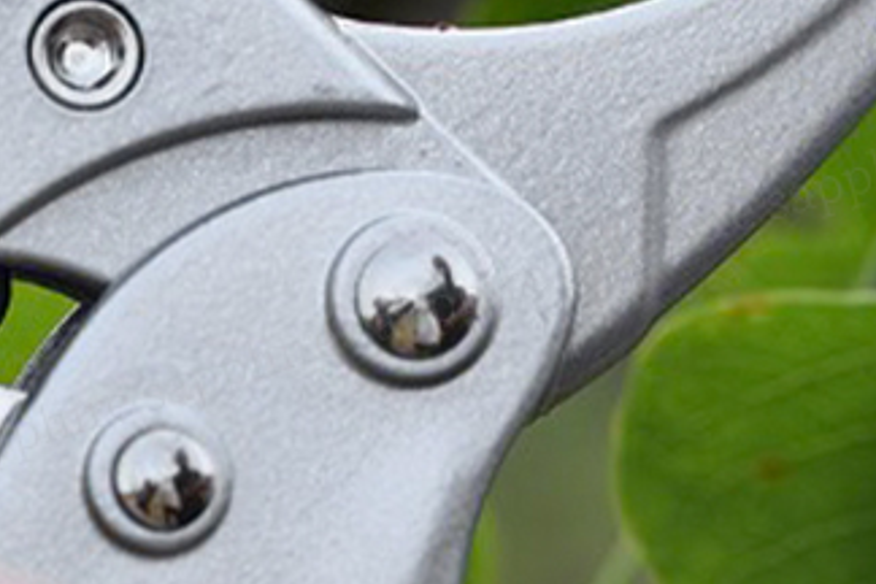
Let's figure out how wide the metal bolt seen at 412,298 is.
Around 0.010 m
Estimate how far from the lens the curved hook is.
Around 0.336 m
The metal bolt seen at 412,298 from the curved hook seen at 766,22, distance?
Around 0.029 m
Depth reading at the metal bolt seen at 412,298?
Around 0.328 m
